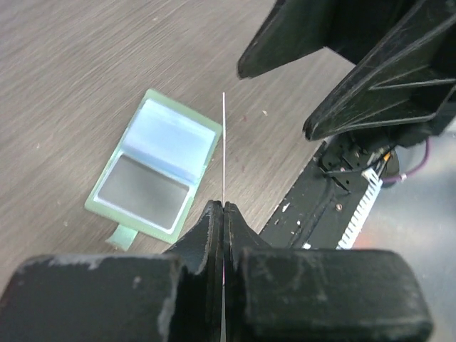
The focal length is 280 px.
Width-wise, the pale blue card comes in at 4.1 inches.
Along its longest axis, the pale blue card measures 7.1 inches.
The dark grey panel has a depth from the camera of 12.2 inches.
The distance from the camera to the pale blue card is 13.2 inches.
